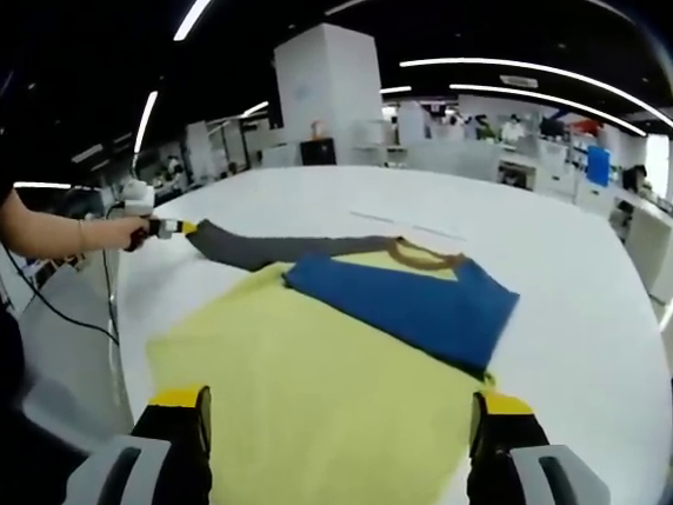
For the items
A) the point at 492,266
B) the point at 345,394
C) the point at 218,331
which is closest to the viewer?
the point at 345,394

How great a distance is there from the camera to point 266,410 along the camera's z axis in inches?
7.20

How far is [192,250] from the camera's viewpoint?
55.5cm

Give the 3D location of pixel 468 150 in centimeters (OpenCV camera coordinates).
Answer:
(58.3, -47.0, 93.8)

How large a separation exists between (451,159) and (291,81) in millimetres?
2906

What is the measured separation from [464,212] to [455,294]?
1.136ft

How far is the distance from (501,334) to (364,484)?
205 millimetres

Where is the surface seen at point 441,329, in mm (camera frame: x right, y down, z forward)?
(114, 80, 243)

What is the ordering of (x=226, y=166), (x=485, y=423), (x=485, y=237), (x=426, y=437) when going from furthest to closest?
(x=226, y=166) > (x=485, y=237) > (x=426, y=437) > (x=485, y=423)

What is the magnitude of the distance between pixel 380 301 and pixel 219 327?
209 millimetres

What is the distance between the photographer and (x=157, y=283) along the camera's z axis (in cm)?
42.8

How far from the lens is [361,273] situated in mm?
356

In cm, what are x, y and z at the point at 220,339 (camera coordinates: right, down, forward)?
(-14.3, 10.4, 26.9)

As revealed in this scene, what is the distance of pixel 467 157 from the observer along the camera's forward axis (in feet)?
3.105

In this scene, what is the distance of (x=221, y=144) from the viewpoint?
5.139 m

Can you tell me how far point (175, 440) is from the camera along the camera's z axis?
50mm

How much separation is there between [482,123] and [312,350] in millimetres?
6932

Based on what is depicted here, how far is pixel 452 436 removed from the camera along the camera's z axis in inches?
5.45

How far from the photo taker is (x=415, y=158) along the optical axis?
110.5cm

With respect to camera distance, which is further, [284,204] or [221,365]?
[284,204]

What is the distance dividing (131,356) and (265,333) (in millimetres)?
222

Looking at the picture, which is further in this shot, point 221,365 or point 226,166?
point 226,166
